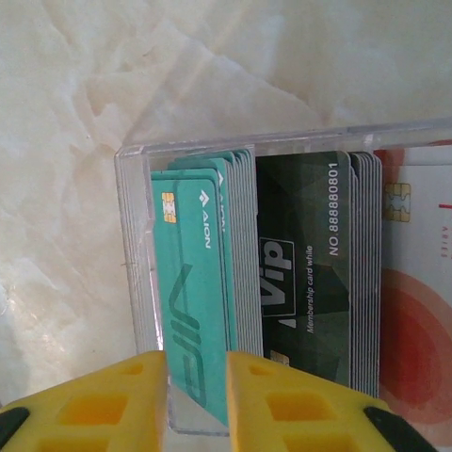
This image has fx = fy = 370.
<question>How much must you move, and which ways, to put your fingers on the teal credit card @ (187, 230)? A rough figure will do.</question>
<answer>0 cm to the left; 2 cm up; 5 cm forward</answer>
